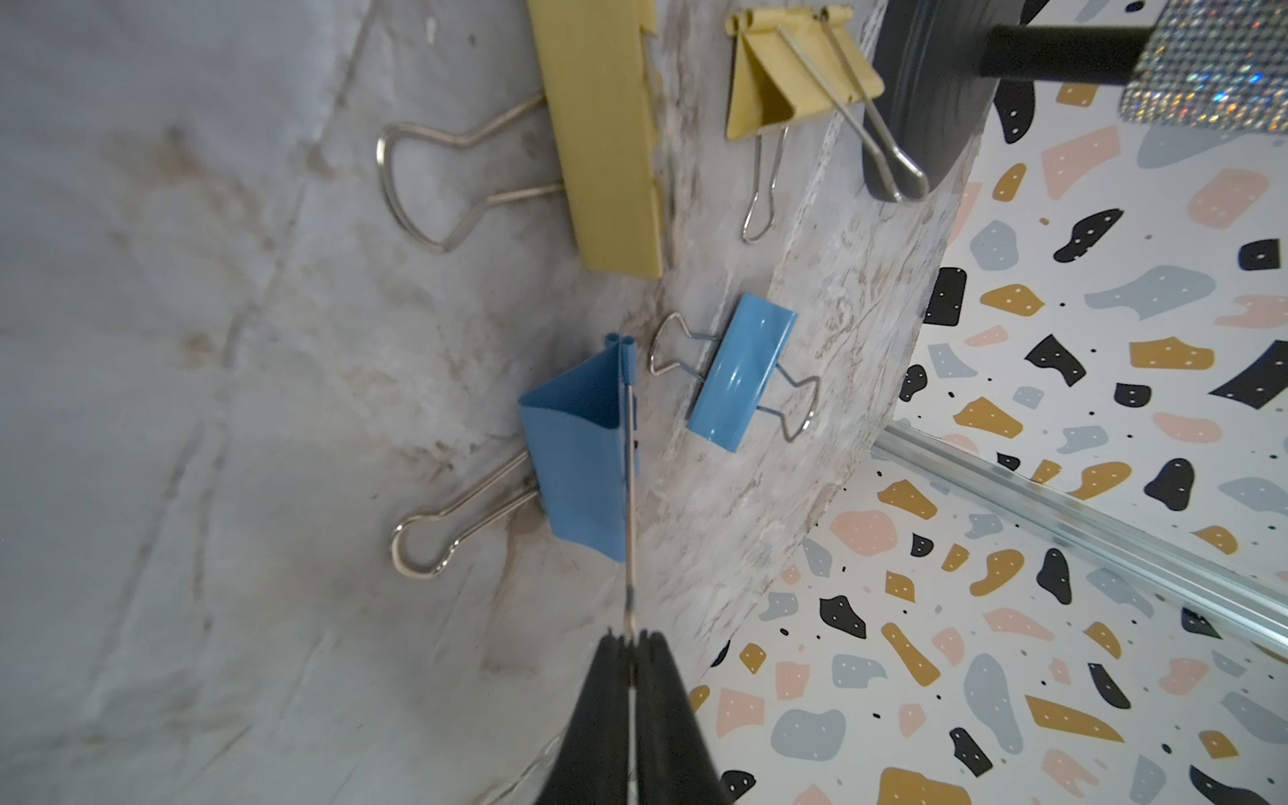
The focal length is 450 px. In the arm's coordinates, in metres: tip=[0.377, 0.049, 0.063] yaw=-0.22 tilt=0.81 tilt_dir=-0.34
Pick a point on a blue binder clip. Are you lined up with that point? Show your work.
Blue binder clip: pixel (758, 333)
Spot straight below the gripper: (507, 524)
Gap right in the picture ≈ 0.093 m
Gap up in the picture ≈ 0.030 m
Picture right, in the arm's axes = (cos(yaw), sin(yaw)) = (cos(-0.22), sin(-0.22)) = (0.976, -0.218)
Picture up, in the arm's axes = (-sin(yaw), cos(yaw)) = (0.218, 0.976)
Move = gap right × picture right + gap up × picture up = 0.093 × (0.976, -0.218) + 0.030 × (0.218, 0.976) = (0.097, 0.009) m
Goal = tip + move = (0.377, 0.049) + (0.097, 0.009) = (0.474, 0.058) m
Length of the move = √(0.097² + 0.009²) = 0.097 m
Lined up (within 0.02 m)? 0.097 ≥ 0.02, so no
